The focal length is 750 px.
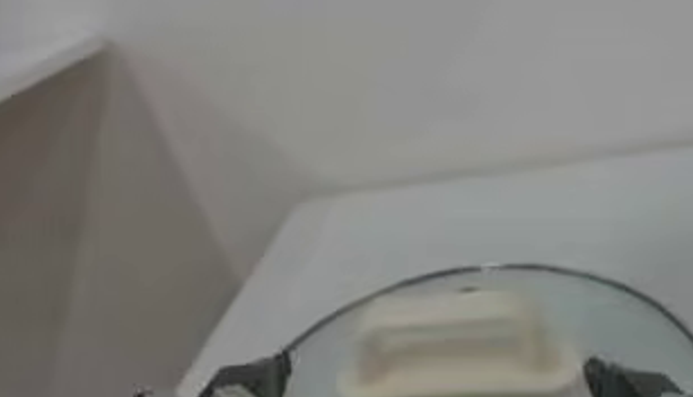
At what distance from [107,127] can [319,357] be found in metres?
0.436

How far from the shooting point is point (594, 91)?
668 mm

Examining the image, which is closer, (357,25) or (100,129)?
(357,25)

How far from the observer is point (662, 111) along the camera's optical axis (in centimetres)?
65.8

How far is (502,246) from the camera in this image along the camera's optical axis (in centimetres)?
58.2

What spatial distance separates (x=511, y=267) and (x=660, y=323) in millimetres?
127

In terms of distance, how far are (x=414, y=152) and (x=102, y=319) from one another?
45.6 centimetres

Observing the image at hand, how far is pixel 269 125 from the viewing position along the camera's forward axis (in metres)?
0.770

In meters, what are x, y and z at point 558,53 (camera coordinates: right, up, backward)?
(0.195, 0.133, -0.664)

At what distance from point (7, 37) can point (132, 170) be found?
0.609 feet

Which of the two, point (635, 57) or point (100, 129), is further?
point (100, 129)

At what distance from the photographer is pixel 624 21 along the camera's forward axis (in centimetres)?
63.7

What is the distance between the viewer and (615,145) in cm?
68.0

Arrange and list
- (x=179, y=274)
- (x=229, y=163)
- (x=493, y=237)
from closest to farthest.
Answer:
(x=493, y=237)
(x=229, y=163)
(x=179, y=274)

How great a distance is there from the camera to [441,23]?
0.682 meters

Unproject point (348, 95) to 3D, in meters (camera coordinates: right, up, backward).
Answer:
(0.004, 0.101, -0.734)

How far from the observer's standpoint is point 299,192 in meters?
0.791

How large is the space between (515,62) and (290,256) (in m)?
0.272

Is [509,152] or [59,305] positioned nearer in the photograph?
[509,152]

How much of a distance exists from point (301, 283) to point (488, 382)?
250mm

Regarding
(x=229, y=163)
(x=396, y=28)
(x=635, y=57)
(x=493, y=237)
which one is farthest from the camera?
(x=229, y=163)

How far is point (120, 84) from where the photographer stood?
0.796m

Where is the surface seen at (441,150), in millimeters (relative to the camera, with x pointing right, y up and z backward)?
(95, 48, -729)
